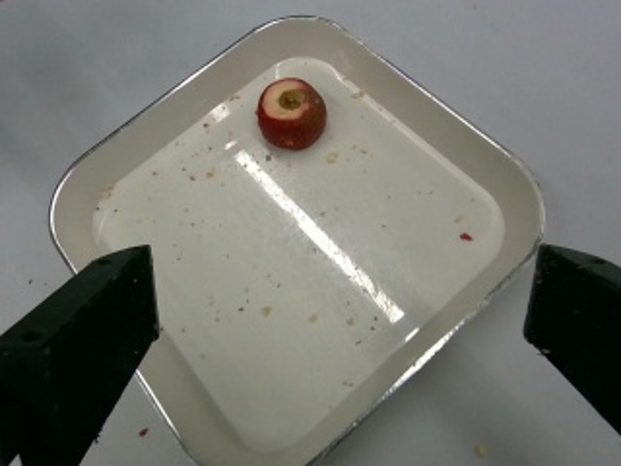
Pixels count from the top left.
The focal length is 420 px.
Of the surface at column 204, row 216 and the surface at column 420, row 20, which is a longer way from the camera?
surface at column 420, row 20
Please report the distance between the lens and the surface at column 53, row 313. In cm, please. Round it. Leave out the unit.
6
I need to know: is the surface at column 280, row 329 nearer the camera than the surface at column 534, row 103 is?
yes
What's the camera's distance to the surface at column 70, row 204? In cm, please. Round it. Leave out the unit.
17
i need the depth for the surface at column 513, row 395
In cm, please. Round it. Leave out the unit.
14
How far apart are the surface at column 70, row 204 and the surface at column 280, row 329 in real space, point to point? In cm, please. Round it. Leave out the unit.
10
